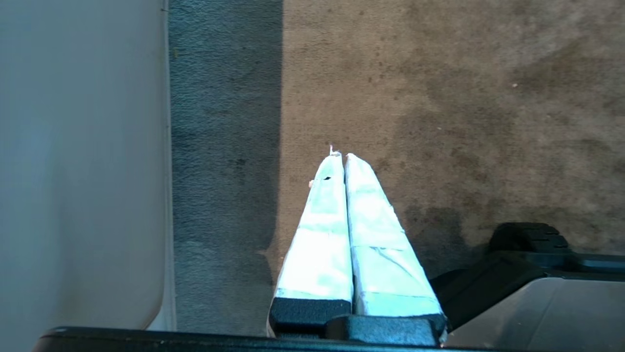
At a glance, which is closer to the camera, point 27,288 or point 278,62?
point 27,288

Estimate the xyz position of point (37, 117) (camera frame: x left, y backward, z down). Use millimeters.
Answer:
(178, -202, -42)

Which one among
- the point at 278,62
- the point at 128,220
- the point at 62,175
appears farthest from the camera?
the point at 278,62

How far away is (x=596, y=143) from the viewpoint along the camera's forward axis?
553mm

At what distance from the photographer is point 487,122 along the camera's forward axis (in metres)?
0.555

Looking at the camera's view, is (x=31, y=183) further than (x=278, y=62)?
No

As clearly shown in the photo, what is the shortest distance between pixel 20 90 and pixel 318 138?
42.3cm

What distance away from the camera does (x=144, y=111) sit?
33.6 centimetres

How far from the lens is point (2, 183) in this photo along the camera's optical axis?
0.600 ft

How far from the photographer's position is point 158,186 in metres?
0.387

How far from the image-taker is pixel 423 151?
56.6 centimetres

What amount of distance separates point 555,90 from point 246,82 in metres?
0.539

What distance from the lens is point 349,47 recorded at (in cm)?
54.5

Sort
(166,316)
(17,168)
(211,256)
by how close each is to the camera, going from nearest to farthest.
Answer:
(17,168) → (166,316) → (211,256)

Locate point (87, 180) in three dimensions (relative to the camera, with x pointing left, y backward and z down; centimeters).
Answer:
(17.8, -24.7, -0.2)

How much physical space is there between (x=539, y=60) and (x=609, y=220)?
31.7 cm

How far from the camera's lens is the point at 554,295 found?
33.5cm

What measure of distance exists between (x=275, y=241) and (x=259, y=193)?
3.78 inches

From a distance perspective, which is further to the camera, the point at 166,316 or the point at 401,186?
the point at 401,186

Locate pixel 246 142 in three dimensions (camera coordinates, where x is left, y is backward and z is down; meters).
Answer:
(0.121, -0.574, -0.073)

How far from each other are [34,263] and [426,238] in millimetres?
551

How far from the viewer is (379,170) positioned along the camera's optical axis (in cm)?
57.1

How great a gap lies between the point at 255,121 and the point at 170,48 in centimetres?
19.6
